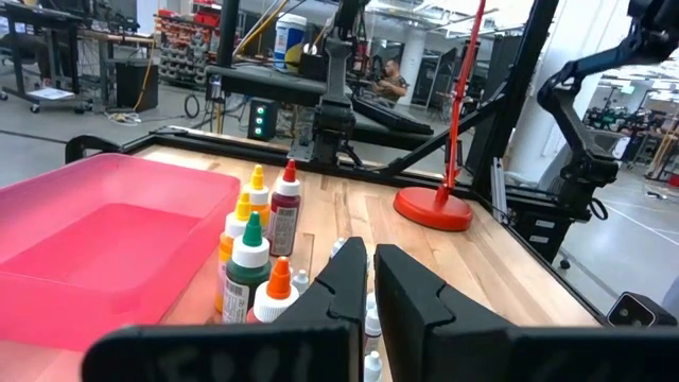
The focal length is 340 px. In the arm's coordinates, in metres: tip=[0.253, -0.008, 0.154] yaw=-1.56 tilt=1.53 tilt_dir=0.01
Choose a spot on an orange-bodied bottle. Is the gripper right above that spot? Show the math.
Orange-bodied bottle: pixel (237, 218)
Spot straight below the gripper: below the image
Gap right in the image ≈ -0.086 m
Gap up in the image ≈ 0.168 m
Image right, in the arm's axes = (cos(yaw), sin(yaw)) = (cos(-1.56), sin(-1.56)) = (0.011, -1.000)
Image up, in the arm's axes = (-sin(yaw), cos(yaw)) = (1.000, 0.011)
Move = gap right × image right + gap up × image up = -0.086 × (0.011, -1.000) + 0.168 × (1.000, 0.011) = (0.167, 0.088) m
New position = tip + move = (0.253, -0.008) + (0.167, 0.088) = (0.420, 0.080) m
Length of the move = √(0.167² + 0.088²) = 0.189 m
Lined up (within 0.02 m)? 0.189 ≥ 0.02, so no
